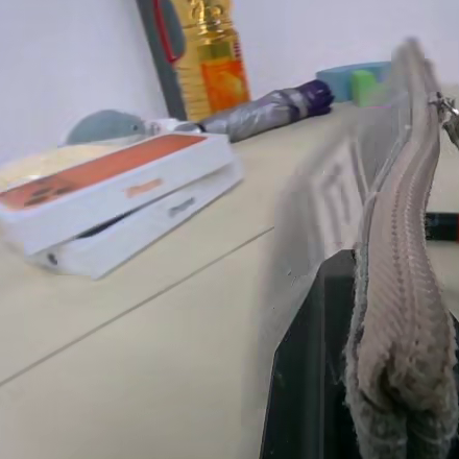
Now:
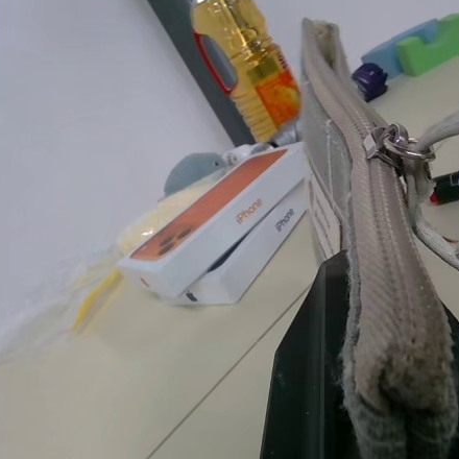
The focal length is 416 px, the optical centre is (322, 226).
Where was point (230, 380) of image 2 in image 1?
[55, 361]
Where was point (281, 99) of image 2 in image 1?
[224, 86]
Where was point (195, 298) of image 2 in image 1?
[56, 262]
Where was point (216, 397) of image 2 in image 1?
[31, 377]
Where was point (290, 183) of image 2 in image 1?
[199, 171]
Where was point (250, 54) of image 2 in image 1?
[205, 31]
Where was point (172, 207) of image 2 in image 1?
[66, 158]
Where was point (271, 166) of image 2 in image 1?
[183, 149]
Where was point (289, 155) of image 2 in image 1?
[205, 144]
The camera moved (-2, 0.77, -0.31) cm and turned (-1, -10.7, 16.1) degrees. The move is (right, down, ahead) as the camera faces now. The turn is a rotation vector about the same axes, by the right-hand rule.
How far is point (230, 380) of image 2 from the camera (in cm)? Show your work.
In image 1: (55, 361)
Lens distortion: small
Without the rotation = (55, 361) rotated by (1, 10.7, -16.1) degrees = (195, 394)
Disparity in x = 195 - 230 = -35 px
Pixels from centre = 195 - 322 = -127 px
Depth = (focal length * move right - pixels from centre * move ahead) / disparity = (416 * (-2) - (-127) * (-0.31)) / (-35) = (-832 - 39.37) / (-35) = -871.37 / (-35) = 24.9 cm
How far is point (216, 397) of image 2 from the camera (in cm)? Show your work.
In image 1: (31, 377)
Lens distortion: small
Without the rotation = (31, 377) rotated by (1, 10.7, -16.1) degrees = (180, 413)
Disparity in x = 180 - 216 = -36 px
Pixels from centre = 180 - 322 = -142 px
Depth = (focal length * move right - pixels from centre * move ahead) / disparity = (416 * (-2) - (-142) * (-0.31)) / (-36) = (-832 - 44.02) / (-36) = -876.02 / (-36) = 24.3 cm
